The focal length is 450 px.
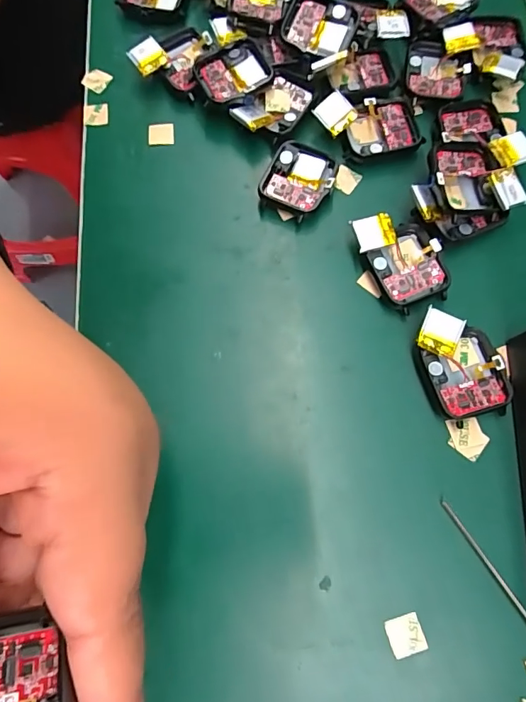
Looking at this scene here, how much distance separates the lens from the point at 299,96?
273mm

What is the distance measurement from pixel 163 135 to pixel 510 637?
0.32 meters

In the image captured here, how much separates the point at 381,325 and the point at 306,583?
13.3cm

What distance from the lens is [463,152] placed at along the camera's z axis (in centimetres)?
24.8

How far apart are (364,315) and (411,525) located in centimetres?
10.7

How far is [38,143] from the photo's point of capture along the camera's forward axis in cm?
68.0

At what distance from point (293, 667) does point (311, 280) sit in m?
0.19

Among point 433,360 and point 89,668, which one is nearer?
point 89,668

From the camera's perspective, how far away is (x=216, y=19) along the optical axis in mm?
280

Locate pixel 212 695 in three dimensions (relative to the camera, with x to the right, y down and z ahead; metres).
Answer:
(-0.022, 0.149, 0.193)

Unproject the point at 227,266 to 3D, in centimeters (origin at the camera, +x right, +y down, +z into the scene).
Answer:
(-2.0, -4.7, 25.2)

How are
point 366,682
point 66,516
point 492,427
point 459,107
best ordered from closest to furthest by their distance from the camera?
point 66,516
point 366,682
point 492,427
point 459,107

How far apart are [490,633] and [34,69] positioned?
0.58m

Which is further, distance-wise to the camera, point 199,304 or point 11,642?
point 199,304

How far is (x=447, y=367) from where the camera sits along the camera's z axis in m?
0.23

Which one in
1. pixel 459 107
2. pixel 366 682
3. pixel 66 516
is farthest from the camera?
pixel 459 107

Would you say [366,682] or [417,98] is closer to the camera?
[366,682]

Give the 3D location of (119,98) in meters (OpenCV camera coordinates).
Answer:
(-0.093, -0.163, 0.289)

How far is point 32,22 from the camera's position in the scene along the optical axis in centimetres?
41.9

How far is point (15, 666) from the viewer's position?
0.365 feet

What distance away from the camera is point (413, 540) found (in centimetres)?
20.8

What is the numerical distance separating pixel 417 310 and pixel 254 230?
10.2 centimetres

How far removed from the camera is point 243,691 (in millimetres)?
193
